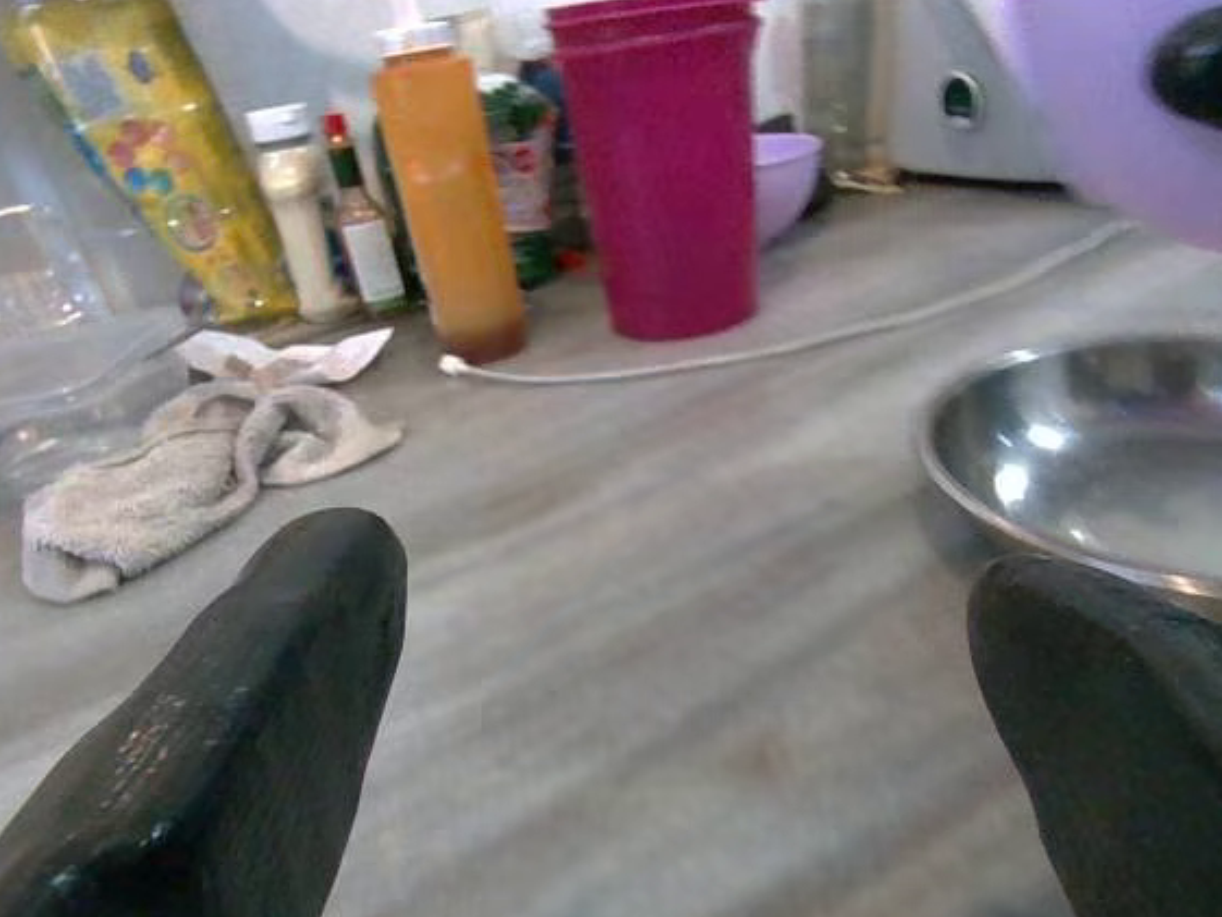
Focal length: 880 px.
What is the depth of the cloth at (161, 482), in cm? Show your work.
True span ≈ 13.6 cm
Edges: (22, 553), (337, 394)
Span in the image = √((337 − 22)² + (553 − 394)²) = 353 px
Distance = focal length × true span ÷ span in the image = 880 × 13.6 ÷ 353 = 33.9 cm
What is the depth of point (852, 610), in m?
0.244
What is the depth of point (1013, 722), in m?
0.093
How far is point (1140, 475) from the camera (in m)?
0.272
